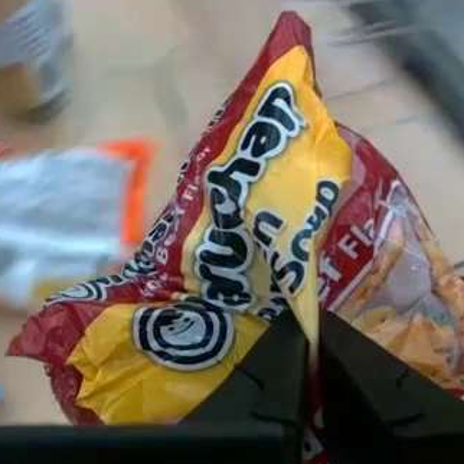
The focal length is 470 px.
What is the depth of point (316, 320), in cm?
9.6
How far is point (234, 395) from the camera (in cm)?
6.6
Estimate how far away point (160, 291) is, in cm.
11.0
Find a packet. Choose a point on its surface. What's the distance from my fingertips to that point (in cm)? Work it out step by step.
Where the fingertips would meet: at (304, 329), depth ≈ 10.9 cm
Packet: at (25, 224), depth ≈ 25.4 cm
Ahead = object depth - fingertip depth = 25.4 - 10.9 = 14.5 cm
Right of the fingertips ≈ -13.8 cm
Down from the fingertips ≈ -3.3 cm
Straight-line distance = √(ahead² + right² + down²) = √(14.5² + (-13.8)² + (-3.3)²) = 20.3 cm
